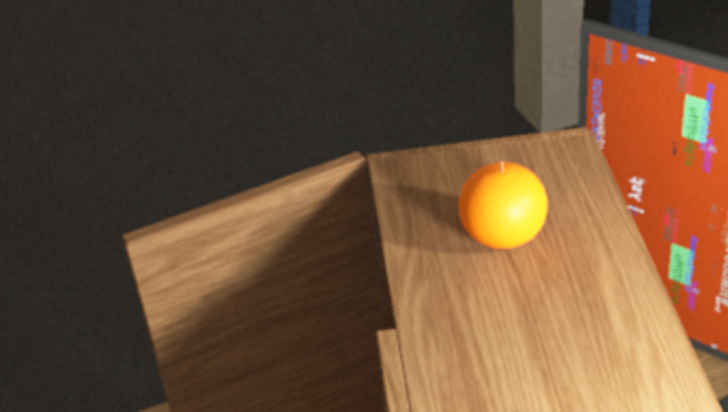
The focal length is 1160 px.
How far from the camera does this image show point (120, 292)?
240.8 centimetres

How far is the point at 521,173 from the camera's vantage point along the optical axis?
0.852 metres

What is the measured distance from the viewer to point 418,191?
94.4 centimetres

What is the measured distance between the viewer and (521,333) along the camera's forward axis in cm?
80.1

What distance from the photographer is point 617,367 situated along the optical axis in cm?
76.7

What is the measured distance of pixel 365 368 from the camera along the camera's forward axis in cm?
112.6

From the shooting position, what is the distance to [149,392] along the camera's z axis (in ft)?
7.121

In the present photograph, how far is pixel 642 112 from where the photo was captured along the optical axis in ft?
3.243
